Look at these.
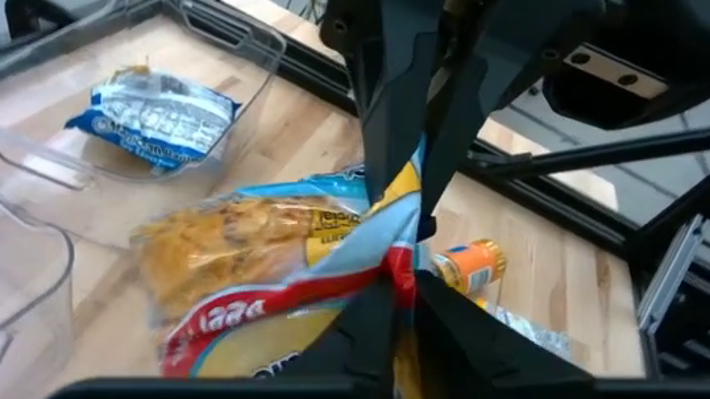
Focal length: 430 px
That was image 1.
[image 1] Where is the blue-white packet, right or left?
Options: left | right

left

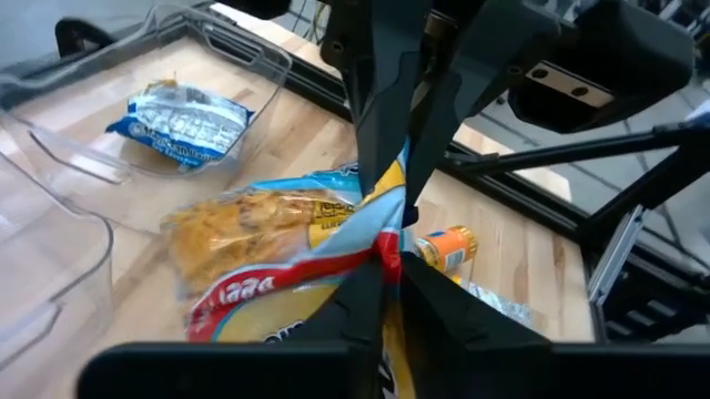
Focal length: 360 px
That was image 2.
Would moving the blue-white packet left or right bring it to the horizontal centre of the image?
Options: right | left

right

